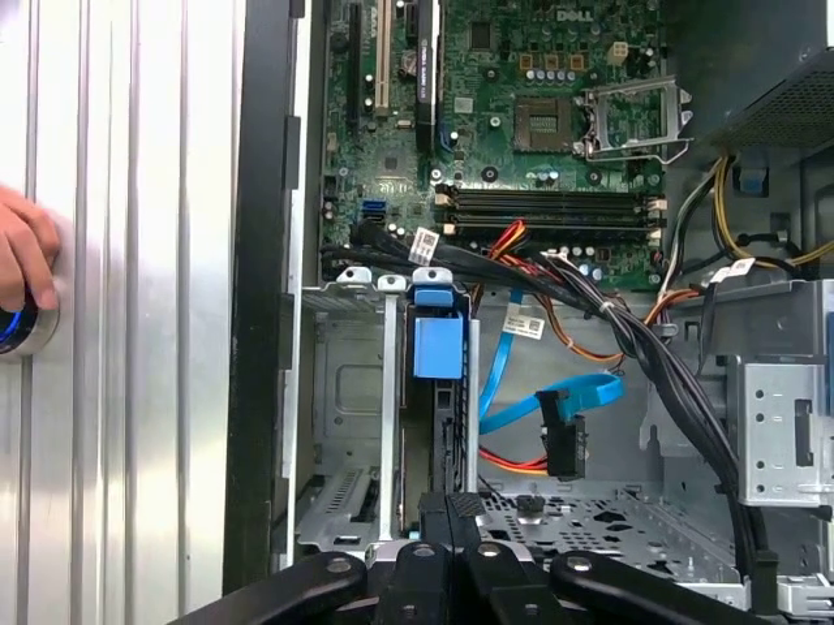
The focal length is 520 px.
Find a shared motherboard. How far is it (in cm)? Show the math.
Pixel: (467, 104)
Edge pixels: (326, 140), (652, 145)
Apparent span = √((652 − 326)² + (145 − 140)²) = 326 px
Actual span ≈ 22.7 cm
Distance from the camera = focal length × actual span / apparent span = 520 × 22.7 / 326 = 36.2 cm
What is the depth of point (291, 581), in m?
0.099
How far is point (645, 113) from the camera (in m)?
0.373
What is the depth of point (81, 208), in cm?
39.1
